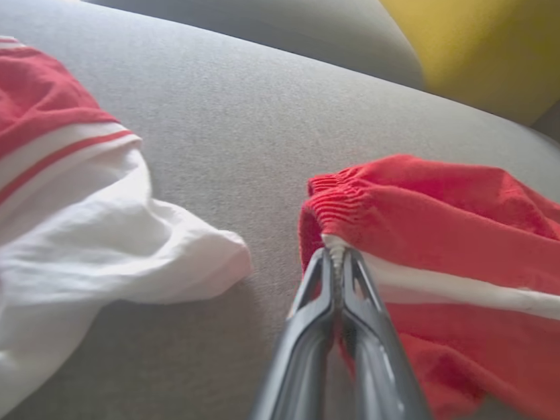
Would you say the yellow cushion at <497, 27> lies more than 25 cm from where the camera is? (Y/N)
Y.
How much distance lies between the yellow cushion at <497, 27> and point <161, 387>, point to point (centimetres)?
About 69 cm.
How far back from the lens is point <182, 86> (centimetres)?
About 25 cm.
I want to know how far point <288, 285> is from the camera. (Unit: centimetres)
About 17 cm.
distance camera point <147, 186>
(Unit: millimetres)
About 163 mm.
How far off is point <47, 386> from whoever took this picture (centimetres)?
About 13 cm.
